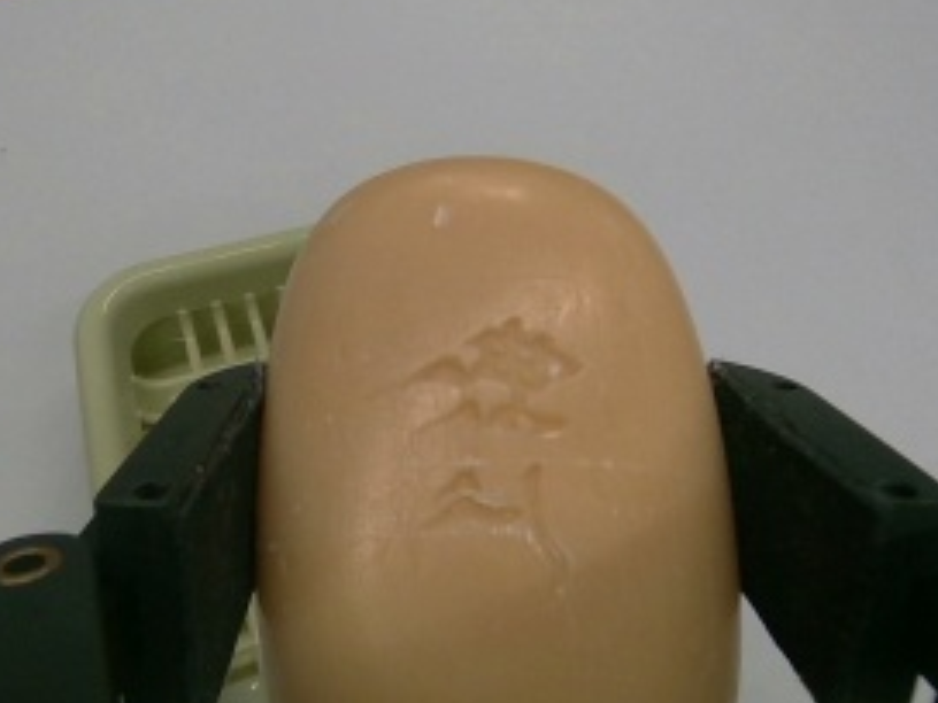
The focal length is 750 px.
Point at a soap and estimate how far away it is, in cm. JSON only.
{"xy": [498, 587], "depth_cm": 7.2}
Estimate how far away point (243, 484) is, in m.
0.083
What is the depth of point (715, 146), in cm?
26.3
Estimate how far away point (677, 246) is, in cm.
23.9
